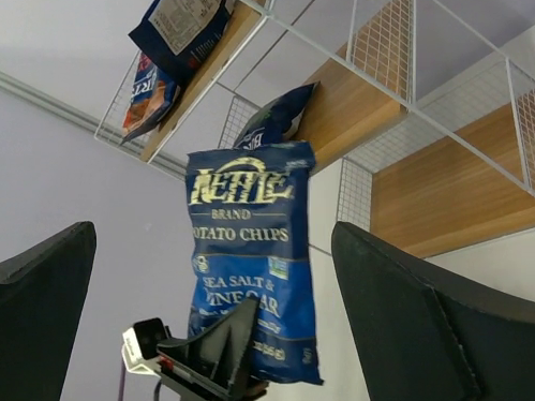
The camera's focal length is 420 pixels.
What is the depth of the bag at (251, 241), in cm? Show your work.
True size ≈ 20.0 cm
Edge pixels: (248, 150), (256, 377)
Size in pixels = √((256 - 248)² + (377 - 150)²) = 227 px
Distance = focal length · true size / size in pixels = 420 · 20.0 / 227 = 37.0 cm
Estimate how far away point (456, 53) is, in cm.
67.2
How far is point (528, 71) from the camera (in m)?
0.58
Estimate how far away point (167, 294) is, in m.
1.00
